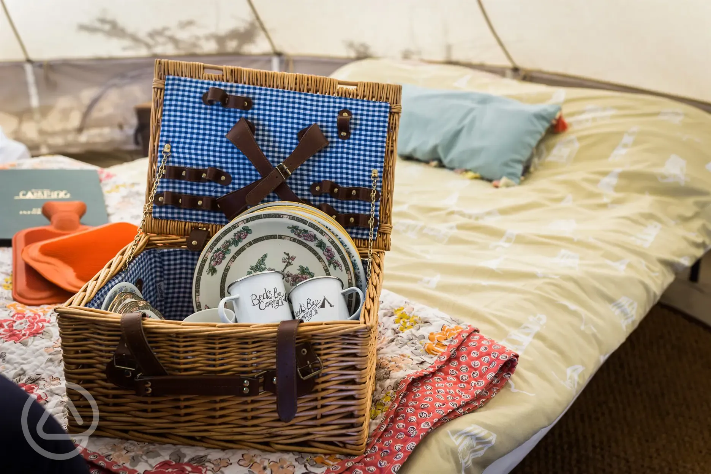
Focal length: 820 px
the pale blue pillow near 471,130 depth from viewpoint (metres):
2.16
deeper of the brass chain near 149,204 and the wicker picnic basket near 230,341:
brass chain
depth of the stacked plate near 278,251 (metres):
1.26
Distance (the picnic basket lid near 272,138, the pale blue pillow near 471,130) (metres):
0.94
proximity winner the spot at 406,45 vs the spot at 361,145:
spot at 361,145
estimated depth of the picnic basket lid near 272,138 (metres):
1.34
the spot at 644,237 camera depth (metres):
1.77
